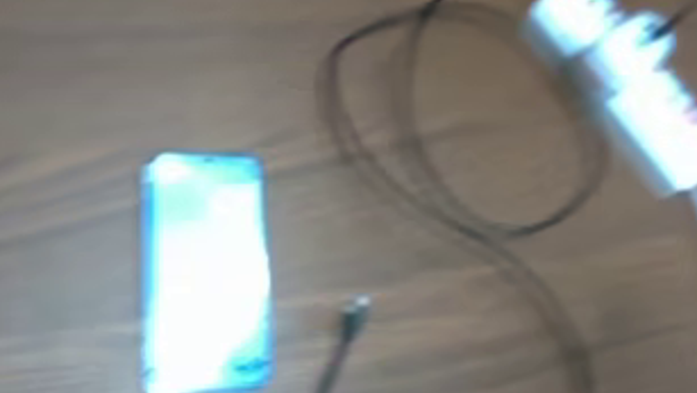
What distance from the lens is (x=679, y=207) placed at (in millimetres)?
653

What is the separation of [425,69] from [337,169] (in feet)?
0.403

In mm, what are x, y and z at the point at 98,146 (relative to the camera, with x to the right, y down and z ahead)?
(-167, -33, 491)

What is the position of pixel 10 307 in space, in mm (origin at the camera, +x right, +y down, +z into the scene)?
(-206, 67, 436)

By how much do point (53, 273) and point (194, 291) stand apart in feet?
0.289

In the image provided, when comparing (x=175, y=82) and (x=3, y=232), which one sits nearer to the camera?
(x=3, y=232)

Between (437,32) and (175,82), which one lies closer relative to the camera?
(175,82)

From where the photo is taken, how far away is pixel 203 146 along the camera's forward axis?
518mm

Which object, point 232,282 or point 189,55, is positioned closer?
point 232,282

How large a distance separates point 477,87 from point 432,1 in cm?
8.3

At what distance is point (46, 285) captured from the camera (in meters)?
0.448

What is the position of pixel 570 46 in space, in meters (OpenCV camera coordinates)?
(0.185, -0.124, 0.639)

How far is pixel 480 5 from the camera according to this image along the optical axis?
2.138 ft

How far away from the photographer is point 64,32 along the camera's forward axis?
512 mm

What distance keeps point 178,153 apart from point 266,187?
0.215 feet

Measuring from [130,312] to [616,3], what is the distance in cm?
52.3

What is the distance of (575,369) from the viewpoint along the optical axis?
0.560 meters

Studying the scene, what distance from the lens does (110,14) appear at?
52.9 centimetres

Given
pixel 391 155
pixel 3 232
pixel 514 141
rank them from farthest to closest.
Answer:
1. pixel 514 141
2. pixel 391 155
3. pixel 3 232

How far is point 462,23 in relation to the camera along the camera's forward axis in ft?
2.092

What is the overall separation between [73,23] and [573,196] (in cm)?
40.5

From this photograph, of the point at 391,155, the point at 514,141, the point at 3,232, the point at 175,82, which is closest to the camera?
the point at 3,232

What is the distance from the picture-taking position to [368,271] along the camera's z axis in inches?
20.82
